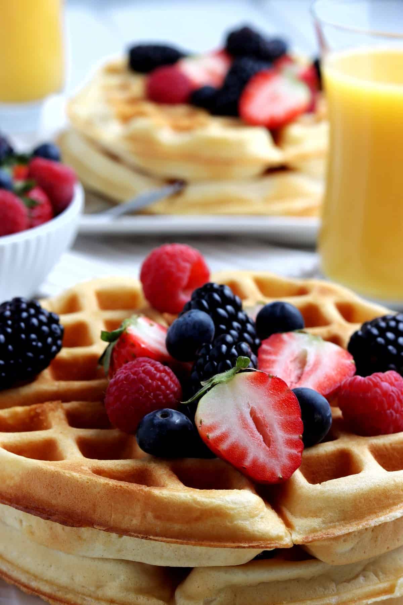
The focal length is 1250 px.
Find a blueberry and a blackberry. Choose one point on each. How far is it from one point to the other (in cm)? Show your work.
Blueberry: at (167, 434), depth ≈ 31.4 cm
Blackberry: at (225, 313), depth ≈ 34.6 cm
Difference in the image plane ≈ 3.4 cm
Depth difference = 34.6 - 31.4 = 3.2 cm
Straight-line distance = √(difference in the image plane² + depth difference²) = √(3.4² + 3.2²) = 4.7 cm
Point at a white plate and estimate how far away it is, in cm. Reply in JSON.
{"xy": [206, 227], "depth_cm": 51.6}
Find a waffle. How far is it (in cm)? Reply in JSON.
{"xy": [183, 152], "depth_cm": 52.9}
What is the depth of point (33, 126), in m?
0.642
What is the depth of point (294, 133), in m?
0.550
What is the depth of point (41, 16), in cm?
61.9
